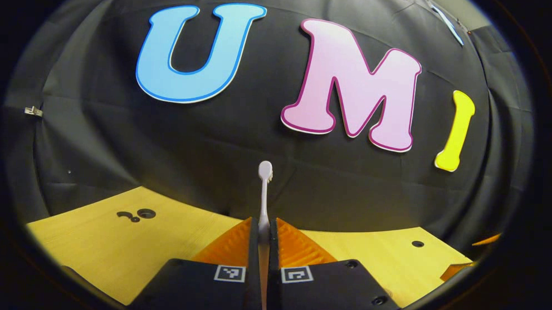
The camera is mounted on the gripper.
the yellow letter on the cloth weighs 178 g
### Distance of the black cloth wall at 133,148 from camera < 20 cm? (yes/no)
No.

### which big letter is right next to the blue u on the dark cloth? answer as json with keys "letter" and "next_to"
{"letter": "pink m", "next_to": "blue u"}

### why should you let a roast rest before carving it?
resting helps the meat hold on to its juices when you cut it.

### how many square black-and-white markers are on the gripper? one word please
two

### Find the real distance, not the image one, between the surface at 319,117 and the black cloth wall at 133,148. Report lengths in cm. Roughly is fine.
50 cm.

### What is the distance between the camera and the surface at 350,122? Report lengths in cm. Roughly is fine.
37 cm.

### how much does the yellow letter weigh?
178 g

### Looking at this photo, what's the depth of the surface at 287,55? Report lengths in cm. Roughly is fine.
33 cm.

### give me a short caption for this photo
toothbrush in front of colourful letters

